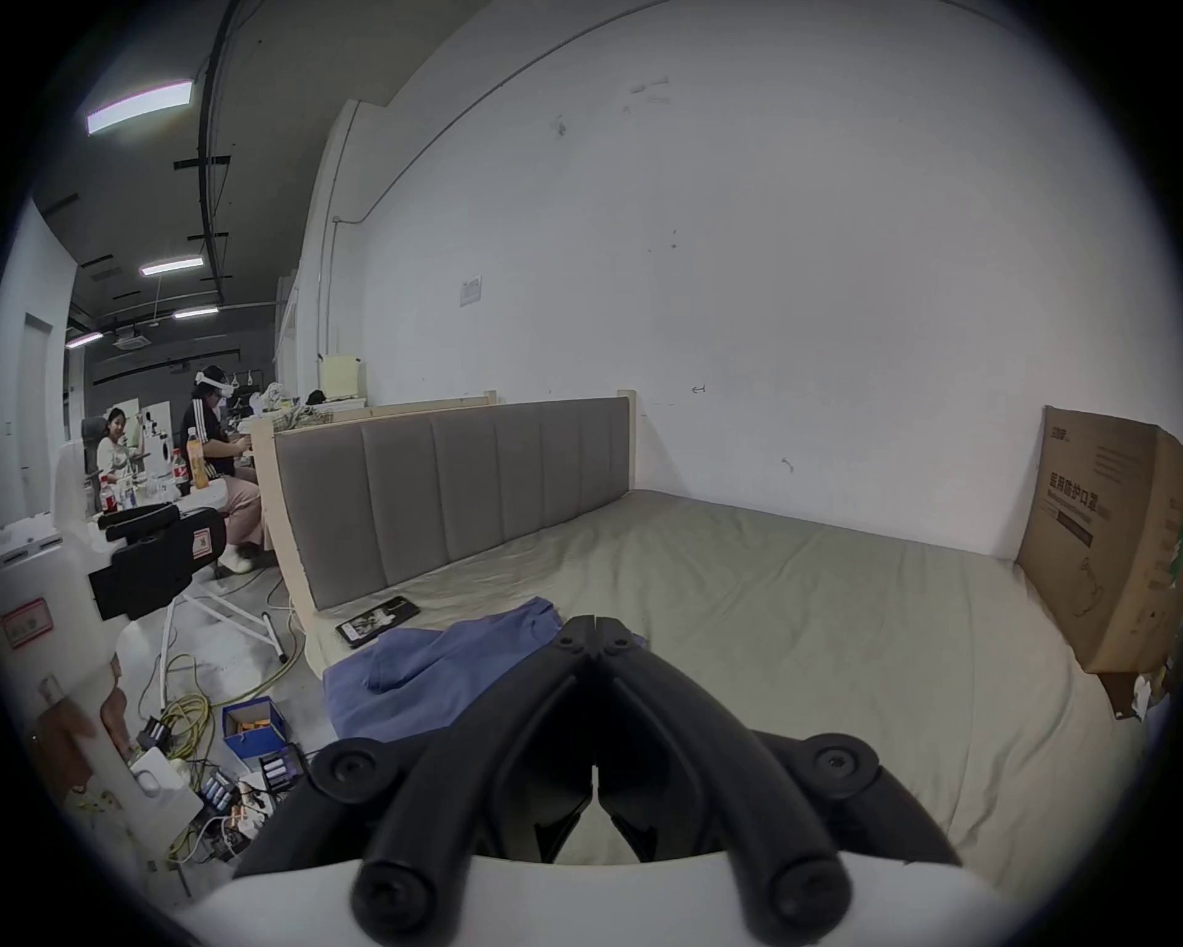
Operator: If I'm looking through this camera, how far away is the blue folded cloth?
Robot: 385 mm
